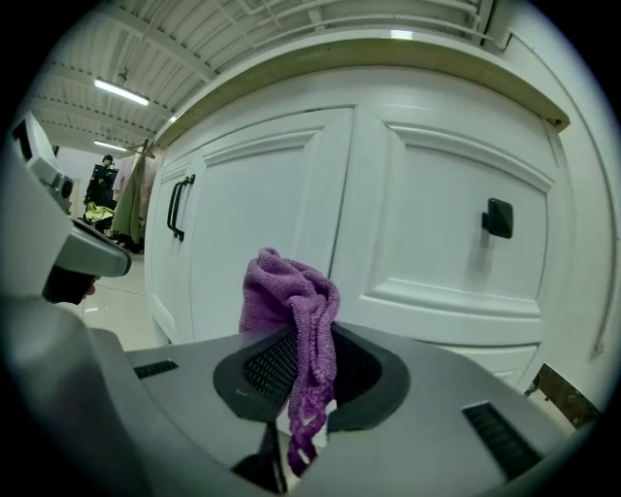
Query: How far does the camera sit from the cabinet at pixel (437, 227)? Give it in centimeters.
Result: The distance from the camera to the cabinet at pixel (437, 227) is 9.4 centimeters.
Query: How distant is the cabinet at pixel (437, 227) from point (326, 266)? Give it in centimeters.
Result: The vector from point (326, 266) to the cabinet at pixel (437, 227) has a length of 9.6 centimeters.
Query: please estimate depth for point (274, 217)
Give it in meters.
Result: Measured from the camera, point (274, 217) is 0.145 meters away.
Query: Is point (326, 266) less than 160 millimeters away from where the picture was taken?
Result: Yep.
